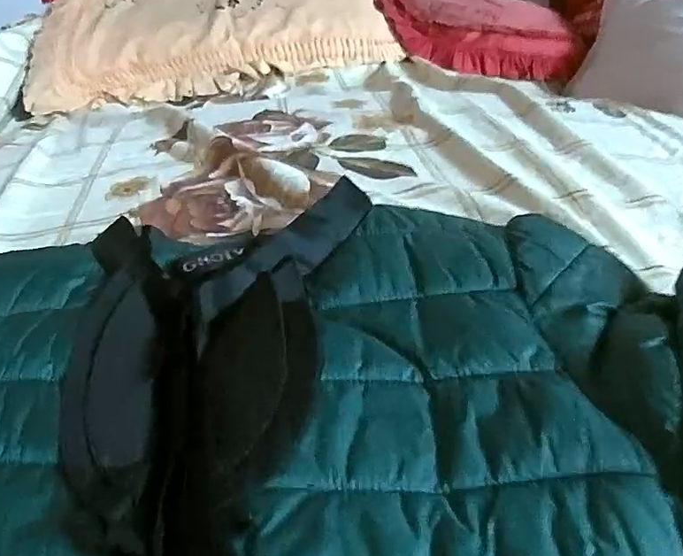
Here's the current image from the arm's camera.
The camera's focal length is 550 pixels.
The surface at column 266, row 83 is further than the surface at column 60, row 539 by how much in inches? 27.1
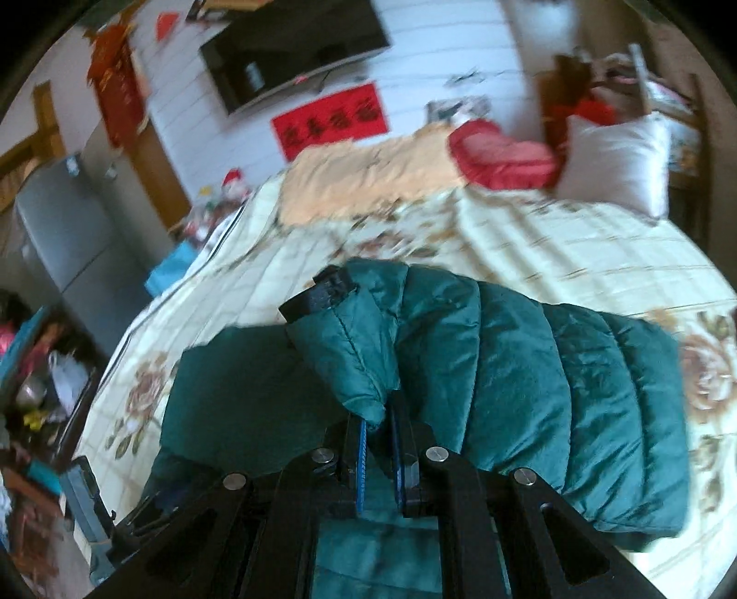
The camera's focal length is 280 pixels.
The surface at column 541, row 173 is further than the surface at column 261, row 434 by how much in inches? 15.9
